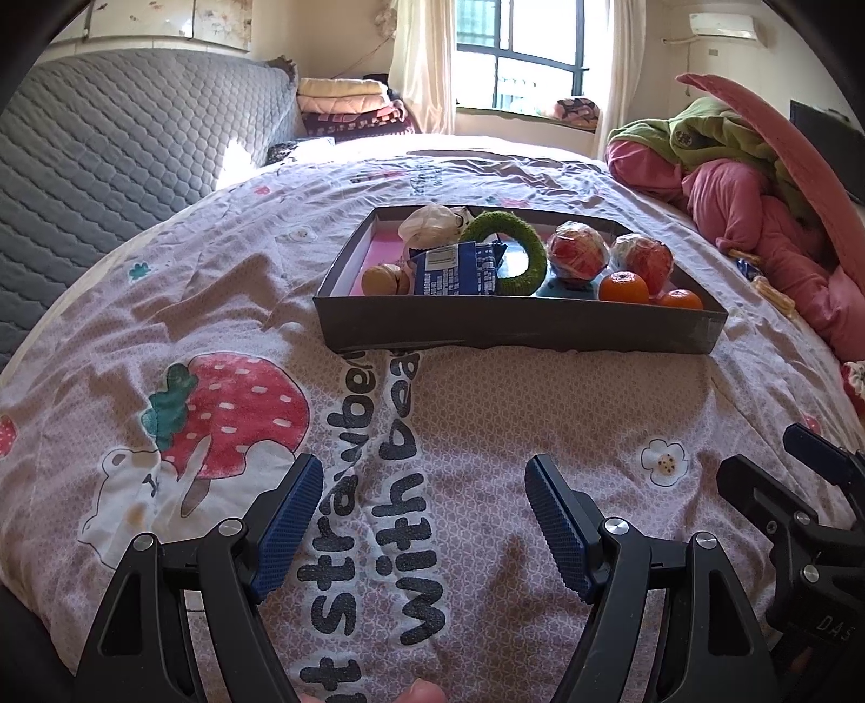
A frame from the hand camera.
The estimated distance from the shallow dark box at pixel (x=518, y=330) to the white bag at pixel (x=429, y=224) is 12.1 centimeters.
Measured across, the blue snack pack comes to 5.4 centimeters.
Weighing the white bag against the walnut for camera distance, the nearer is the walnut.
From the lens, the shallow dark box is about 19.2 centimeters away.
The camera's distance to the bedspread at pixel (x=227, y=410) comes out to 15.0 centimeters.
